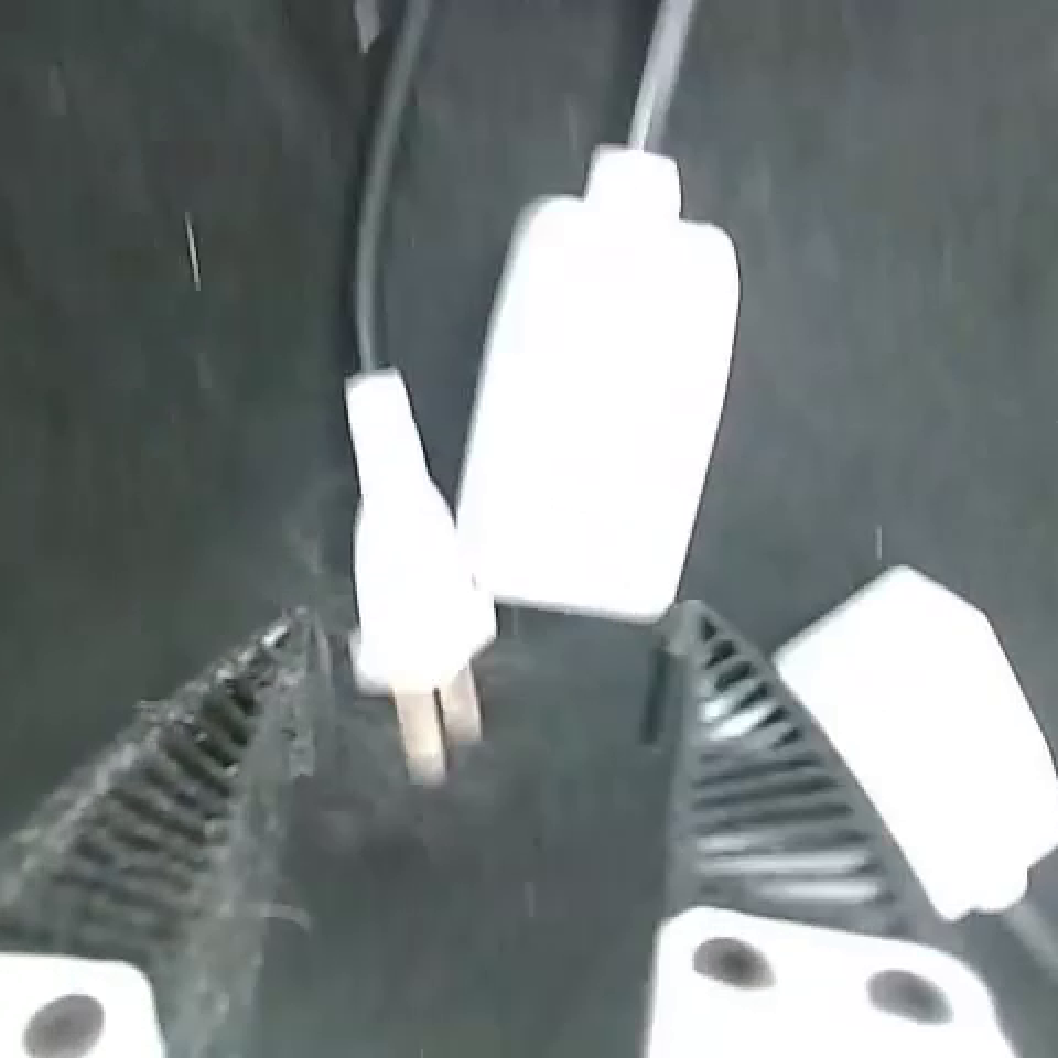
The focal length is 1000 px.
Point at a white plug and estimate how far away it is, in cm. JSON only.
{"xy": [602, 391], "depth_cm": 13.2}
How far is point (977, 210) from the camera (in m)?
0.152
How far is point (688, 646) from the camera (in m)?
0.114
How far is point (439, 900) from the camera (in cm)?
17.8
